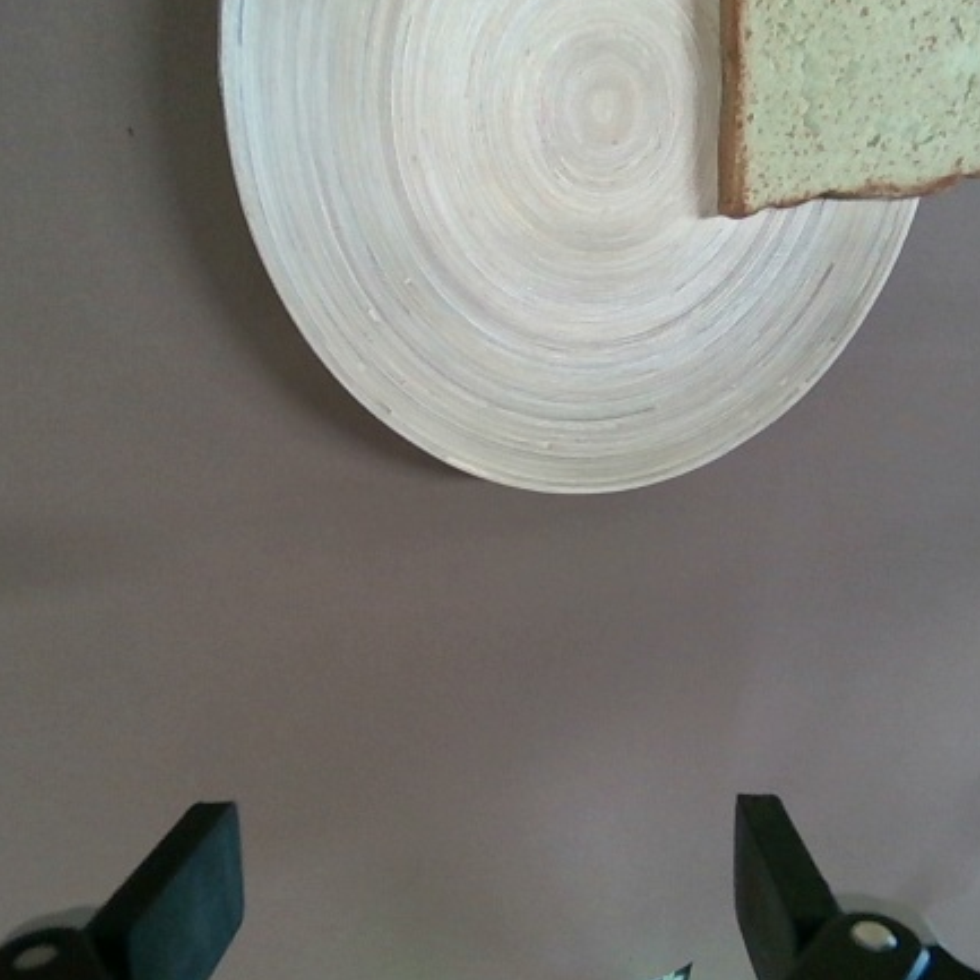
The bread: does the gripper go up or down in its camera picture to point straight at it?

Shift up.

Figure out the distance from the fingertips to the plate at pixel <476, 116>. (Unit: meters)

The gap is 0.257m.

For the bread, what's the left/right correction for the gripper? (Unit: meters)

0.149m to the right to line up with the bread.

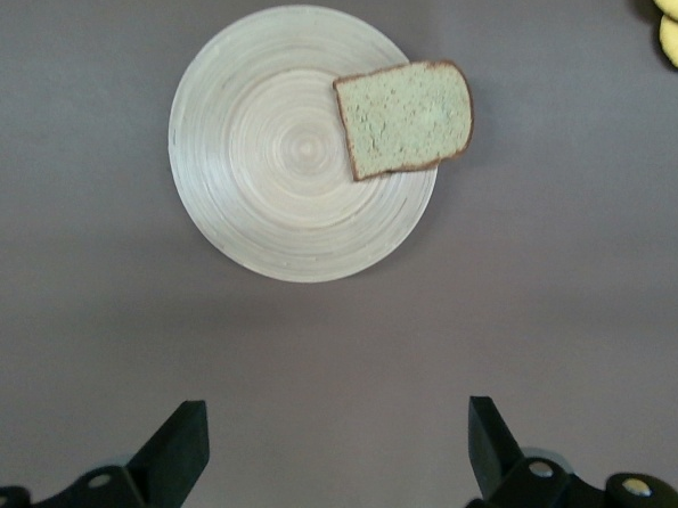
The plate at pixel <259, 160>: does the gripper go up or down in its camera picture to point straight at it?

Shift up.

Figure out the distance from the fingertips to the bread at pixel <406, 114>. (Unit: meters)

The gap is 0.364m.

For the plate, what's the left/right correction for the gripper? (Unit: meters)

0.119m to the left to line up with the plate.

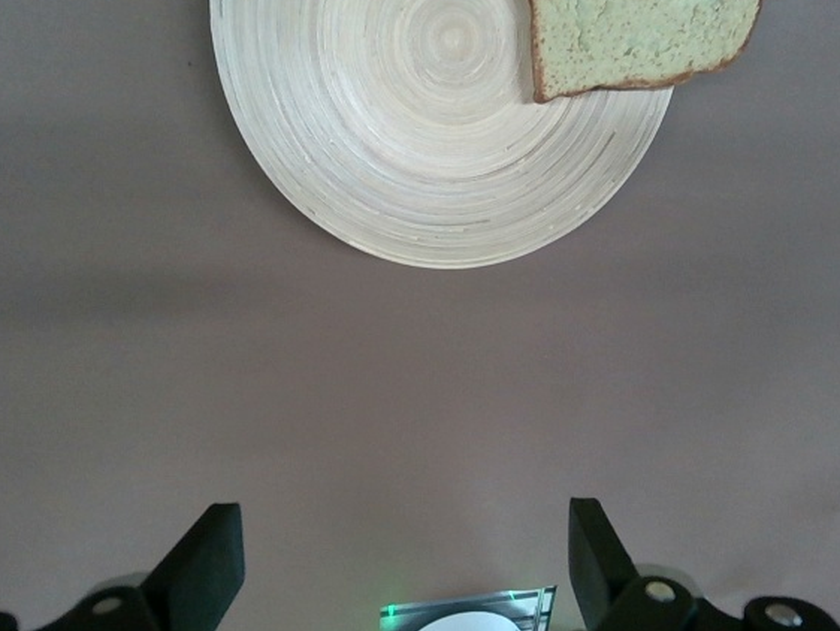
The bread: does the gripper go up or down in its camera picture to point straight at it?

Shift up.

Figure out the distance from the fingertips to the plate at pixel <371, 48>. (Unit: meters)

The gap is 0.312m.

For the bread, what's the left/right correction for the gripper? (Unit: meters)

0.131m to the right to line up with the bread.

